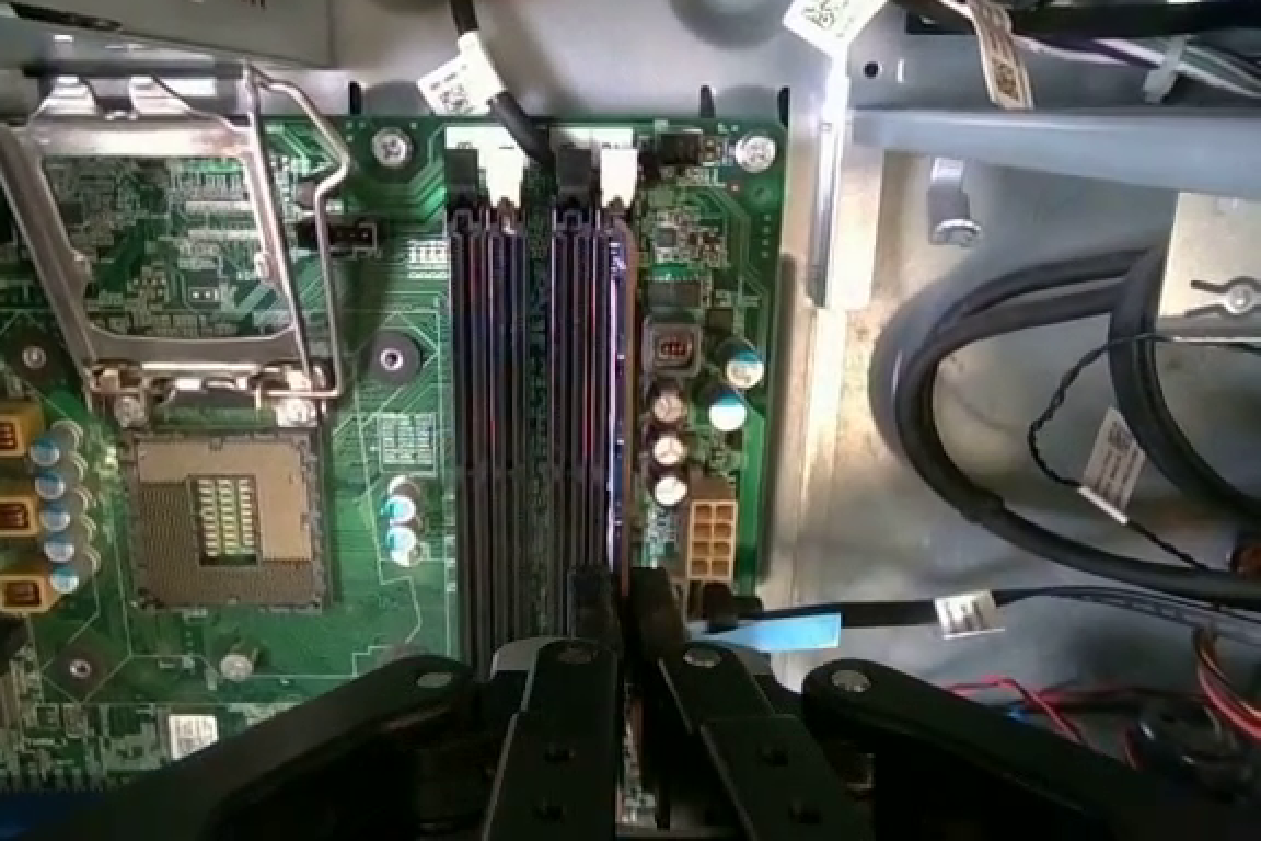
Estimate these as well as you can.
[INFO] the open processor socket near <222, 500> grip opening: 4.0 cm
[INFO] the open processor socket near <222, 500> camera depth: 18.8 cm
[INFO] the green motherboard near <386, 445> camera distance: 18.7 cm
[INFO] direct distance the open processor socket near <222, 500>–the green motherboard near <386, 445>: 3.8 cm
